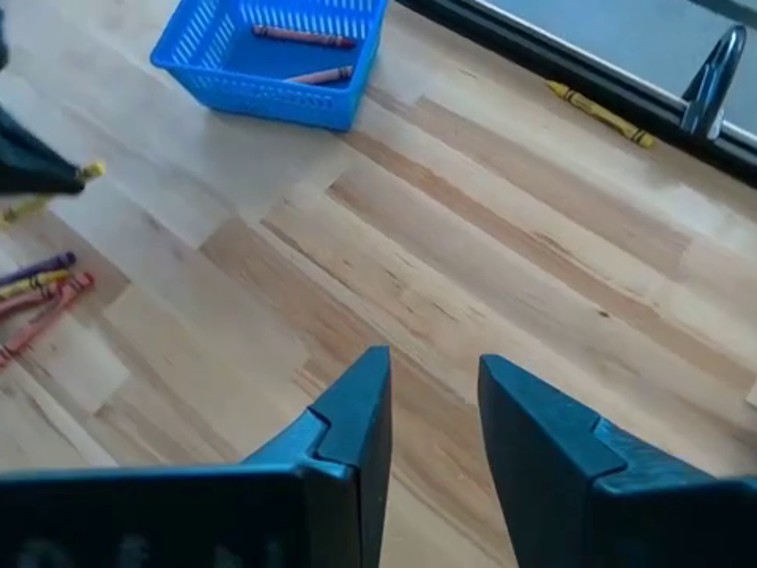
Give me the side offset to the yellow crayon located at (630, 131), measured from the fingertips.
Approximately 161 mm right.

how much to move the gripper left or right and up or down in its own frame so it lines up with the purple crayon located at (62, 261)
Aligning the claw with the purple crayon located at (62, 261) in the gripper's frame takes 253 mm left and 57 mm down.

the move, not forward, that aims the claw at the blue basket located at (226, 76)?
Translate 131 mm left and 66 mm up.

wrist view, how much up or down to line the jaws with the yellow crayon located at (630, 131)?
Looks like 29 mm up.

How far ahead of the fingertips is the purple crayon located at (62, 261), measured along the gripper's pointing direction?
I'd say 252 mm.

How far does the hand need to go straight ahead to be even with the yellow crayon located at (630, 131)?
299 mm more.

